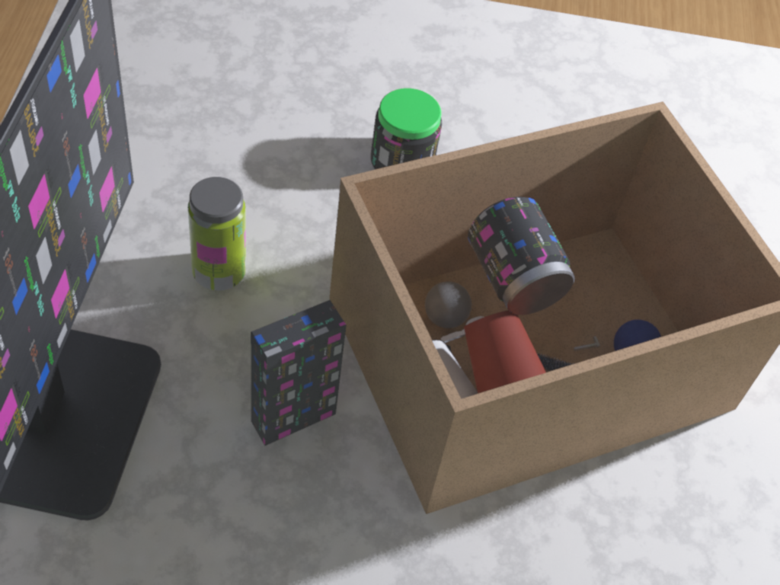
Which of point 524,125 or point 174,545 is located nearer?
point 174,545

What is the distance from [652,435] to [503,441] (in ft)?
0.80

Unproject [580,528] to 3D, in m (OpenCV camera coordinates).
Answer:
(0.207, 0.256, 1.247)

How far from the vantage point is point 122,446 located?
48.81 inches

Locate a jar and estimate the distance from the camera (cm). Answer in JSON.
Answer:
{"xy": [217, 233], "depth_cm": 128.9}

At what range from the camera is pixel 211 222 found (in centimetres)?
127.7

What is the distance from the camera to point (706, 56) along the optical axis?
171.9 centimetres

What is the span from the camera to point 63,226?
111.9cm

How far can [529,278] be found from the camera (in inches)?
46.75

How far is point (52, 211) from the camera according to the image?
1.08m

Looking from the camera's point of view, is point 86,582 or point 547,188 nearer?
point 86,582

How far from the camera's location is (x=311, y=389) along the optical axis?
48.09 inches

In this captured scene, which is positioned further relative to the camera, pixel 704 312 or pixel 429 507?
pixel 704 312

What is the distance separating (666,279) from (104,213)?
2.198 feet

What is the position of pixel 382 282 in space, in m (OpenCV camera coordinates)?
(-0.008, -0.010, 1.172)

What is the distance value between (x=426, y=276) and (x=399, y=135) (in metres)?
0.18

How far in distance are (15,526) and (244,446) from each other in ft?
0.82

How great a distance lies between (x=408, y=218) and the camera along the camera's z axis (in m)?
1.30
